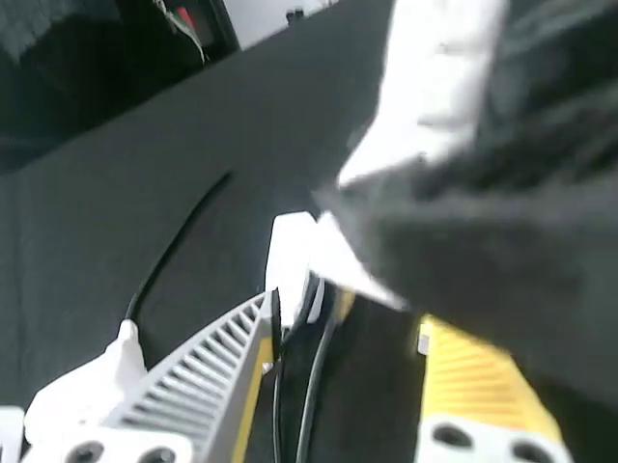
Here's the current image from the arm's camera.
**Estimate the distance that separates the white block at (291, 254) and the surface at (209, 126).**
7.6 inches

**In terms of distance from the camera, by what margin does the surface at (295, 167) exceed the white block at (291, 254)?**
3.2 inches

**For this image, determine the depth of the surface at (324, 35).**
17.0 inches

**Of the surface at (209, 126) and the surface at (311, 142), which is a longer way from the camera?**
The surface at (209, 126)

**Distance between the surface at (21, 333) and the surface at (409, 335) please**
9.3 inches

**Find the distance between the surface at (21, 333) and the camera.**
10.9 inches

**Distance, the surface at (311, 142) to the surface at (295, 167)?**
1.1 inches

